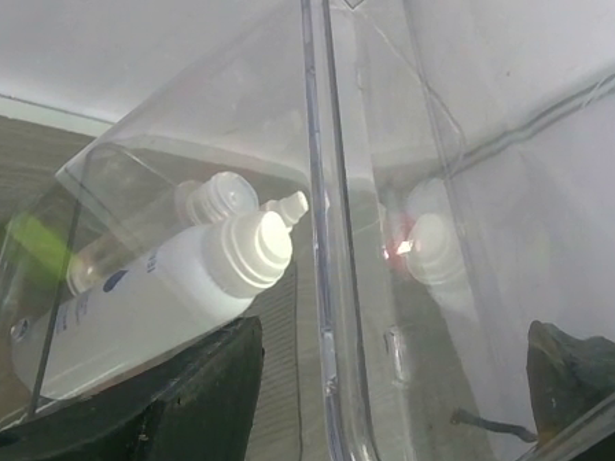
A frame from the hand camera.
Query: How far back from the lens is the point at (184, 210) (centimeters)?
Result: Around 31.4 centimeters.
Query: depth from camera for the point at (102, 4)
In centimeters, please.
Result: Around 48.5 centimeters.
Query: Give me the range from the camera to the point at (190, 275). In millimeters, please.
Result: Around 270 millimeters.
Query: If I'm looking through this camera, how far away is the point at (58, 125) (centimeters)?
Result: Around 56.1 centimeters.
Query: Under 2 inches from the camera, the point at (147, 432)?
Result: No.
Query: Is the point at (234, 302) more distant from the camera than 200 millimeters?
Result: Yes.
